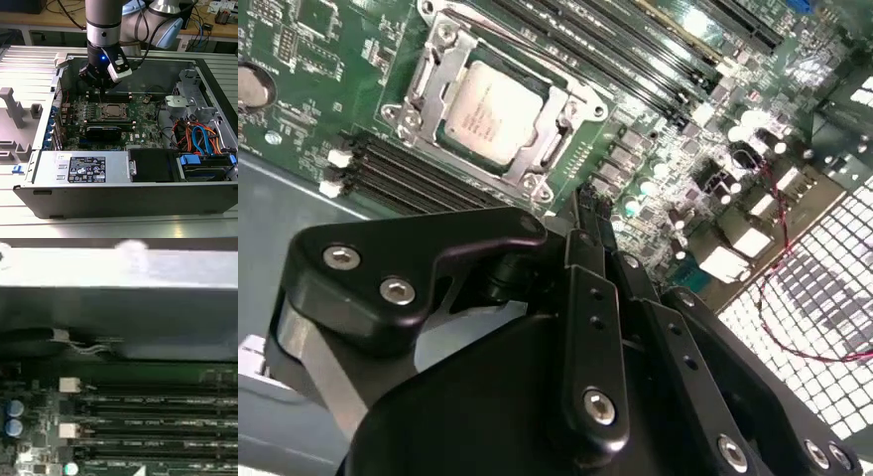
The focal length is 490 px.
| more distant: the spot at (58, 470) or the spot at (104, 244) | The spot at (58, 470) |
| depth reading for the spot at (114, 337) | 20.2 cm |
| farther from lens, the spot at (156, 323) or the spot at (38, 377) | The spot at (38, 377) |
